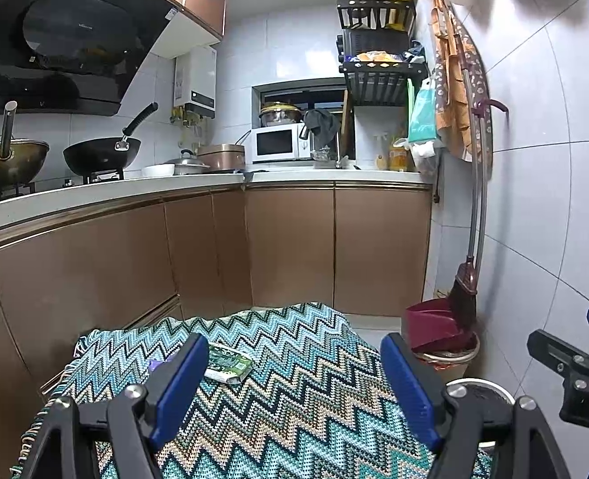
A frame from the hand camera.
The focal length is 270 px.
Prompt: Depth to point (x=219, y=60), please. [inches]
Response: 68.8 inches

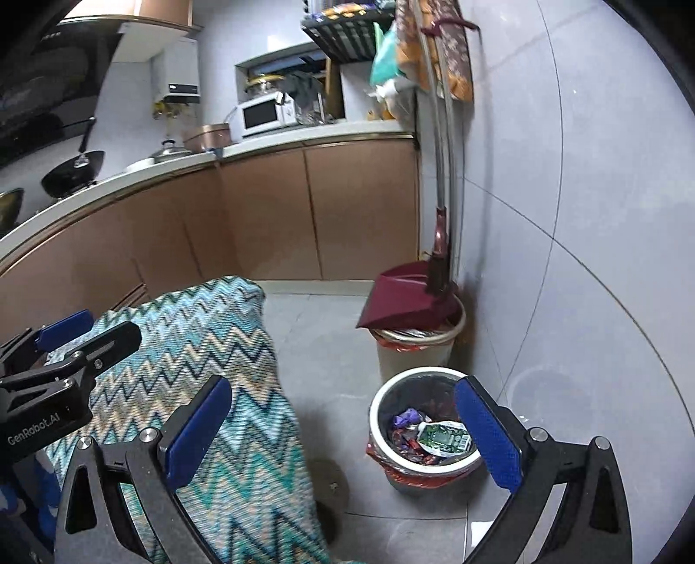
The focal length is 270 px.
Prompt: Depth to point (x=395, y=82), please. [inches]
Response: 22.1 inches

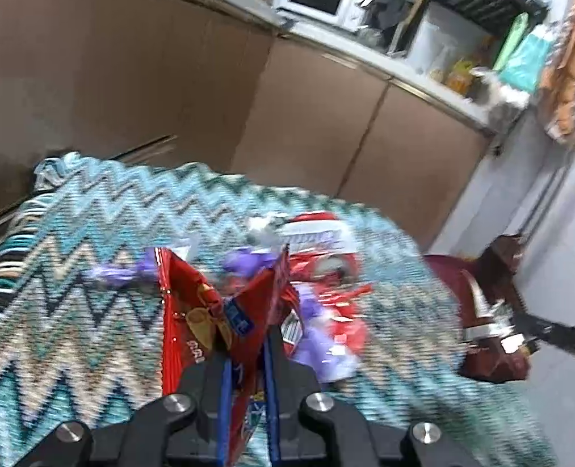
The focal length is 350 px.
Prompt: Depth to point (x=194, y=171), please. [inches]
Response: 19.8 inches

